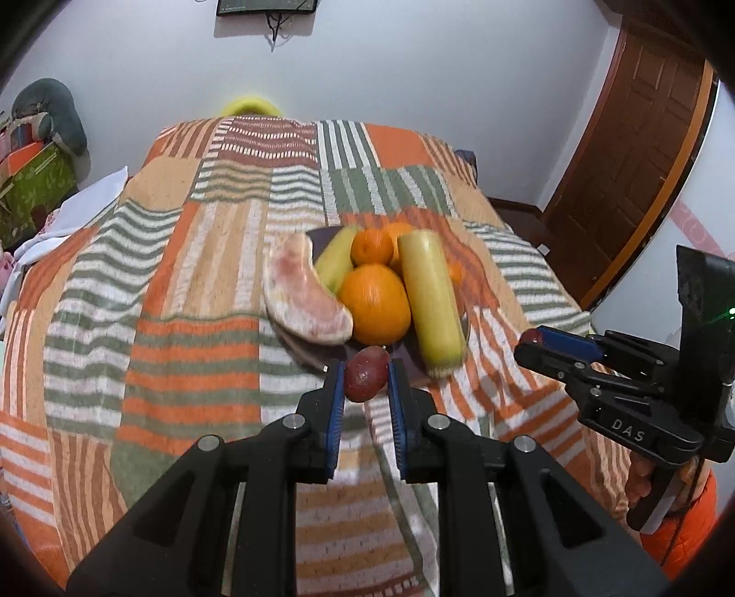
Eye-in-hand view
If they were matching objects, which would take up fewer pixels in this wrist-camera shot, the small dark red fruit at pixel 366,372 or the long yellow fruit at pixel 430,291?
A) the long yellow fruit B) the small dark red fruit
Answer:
A)
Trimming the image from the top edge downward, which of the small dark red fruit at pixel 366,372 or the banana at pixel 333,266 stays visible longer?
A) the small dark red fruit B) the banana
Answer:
A)
